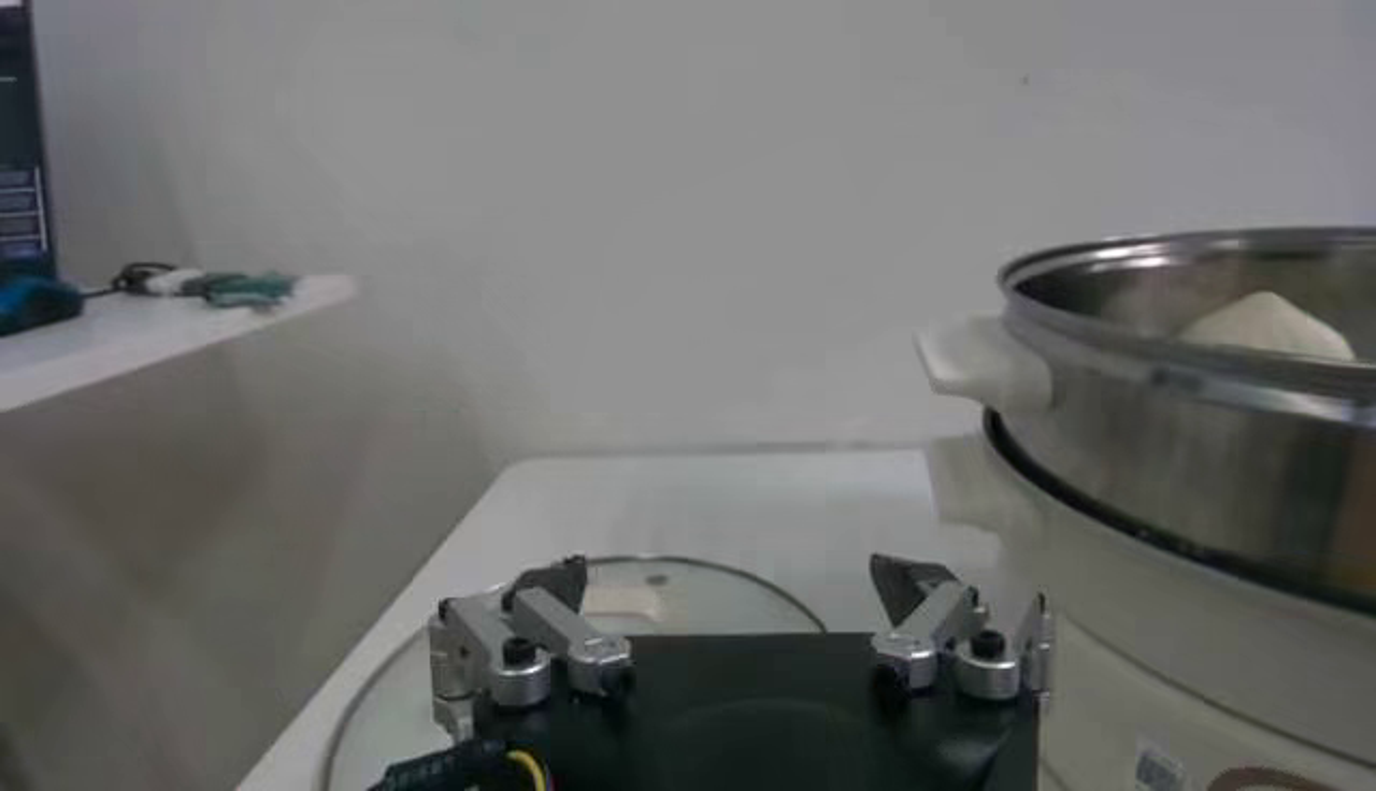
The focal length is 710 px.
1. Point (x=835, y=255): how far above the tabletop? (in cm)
18.7 cm.
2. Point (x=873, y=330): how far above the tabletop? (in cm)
11.6 cm.
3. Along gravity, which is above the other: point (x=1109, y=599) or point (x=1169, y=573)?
Point (x=1169, y=573).
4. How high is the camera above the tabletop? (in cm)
28.6 cm.
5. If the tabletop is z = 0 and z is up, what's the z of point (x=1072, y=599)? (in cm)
10.6 cm.
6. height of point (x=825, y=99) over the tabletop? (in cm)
31.9 cm.
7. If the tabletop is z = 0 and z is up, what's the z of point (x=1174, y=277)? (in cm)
20.1 cm.
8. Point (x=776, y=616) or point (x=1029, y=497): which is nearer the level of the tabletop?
Point (x=776, y=616).
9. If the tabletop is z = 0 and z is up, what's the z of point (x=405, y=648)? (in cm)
0.0 cm.
